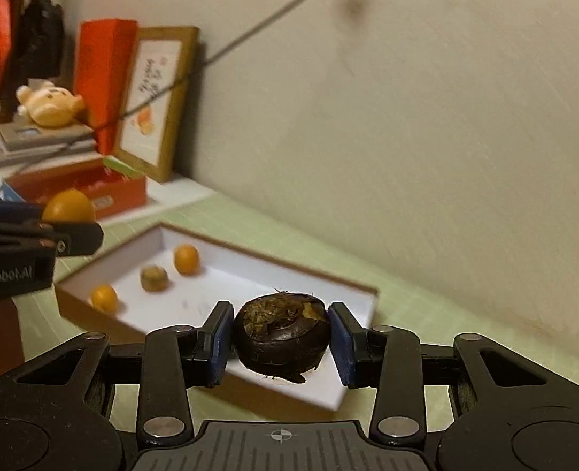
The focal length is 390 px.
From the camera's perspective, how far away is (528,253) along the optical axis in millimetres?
490

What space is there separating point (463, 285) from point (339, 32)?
44.4 centimetres

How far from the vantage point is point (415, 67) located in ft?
1.73

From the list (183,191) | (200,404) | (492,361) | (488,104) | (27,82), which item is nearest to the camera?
(492,361)

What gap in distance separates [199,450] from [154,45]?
960mm

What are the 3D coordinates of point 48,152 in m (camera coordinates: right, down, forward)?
(-0.616, -0.206, 0.872)

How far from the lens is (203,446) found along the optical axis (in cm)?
5.5

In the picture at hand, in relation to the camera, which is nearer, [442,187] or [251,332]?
[251,332]

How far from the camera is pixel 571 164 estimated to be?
0.42m

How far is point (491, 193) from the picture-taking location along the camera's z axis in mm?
507

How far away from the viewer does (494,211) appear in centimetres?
51.0

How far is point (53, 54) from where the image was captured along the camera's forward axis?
1.13 m

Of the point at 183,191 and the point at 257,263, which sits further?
the point at 183,191

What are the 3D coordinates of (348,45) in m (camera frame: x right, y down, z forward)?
(0.096, -0.301, 0.581)

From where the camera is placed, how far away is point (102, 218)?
64.4 cm

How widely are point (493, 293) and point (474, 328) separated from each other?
78 millimetres

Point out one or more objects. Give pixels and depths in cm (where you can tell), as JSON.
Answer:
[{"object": "brown fruit", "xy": [154, 278], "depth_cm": 47.6}, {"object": "dark brown water chestnut", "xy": [282, 341]}]

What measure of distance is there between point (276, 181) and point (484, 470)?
28.32 inches
